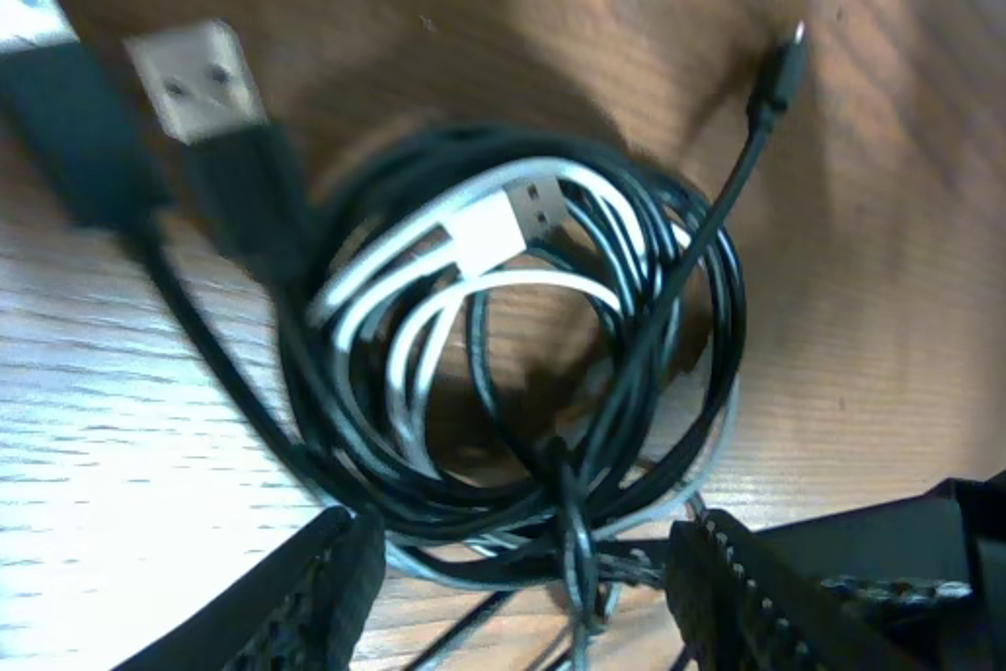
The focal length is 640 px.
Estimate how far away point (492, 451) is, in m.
0.171
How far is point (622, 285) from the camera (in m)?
0.158
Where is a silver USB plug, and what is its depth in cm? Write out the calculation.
Pixel: (188, 59)
Opposite edges: (150, 98), (245, 63)
Size in pixels = sqrt((245 - 150)**2 + (98 - 63)**2) = 101 px
Actual size ~ 1.7 cm
Distance from the camera = focal length * actual size / size in pixels = 640 * 1.7 / 101 = 10.8 cm
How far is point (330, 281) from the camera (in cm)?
12.5
